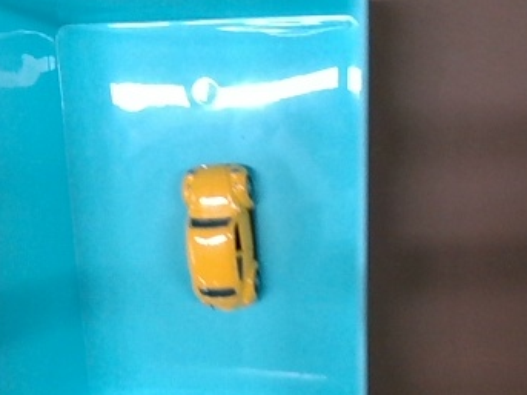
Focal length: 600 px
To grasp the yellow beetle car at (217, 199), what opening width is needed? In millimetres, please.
46
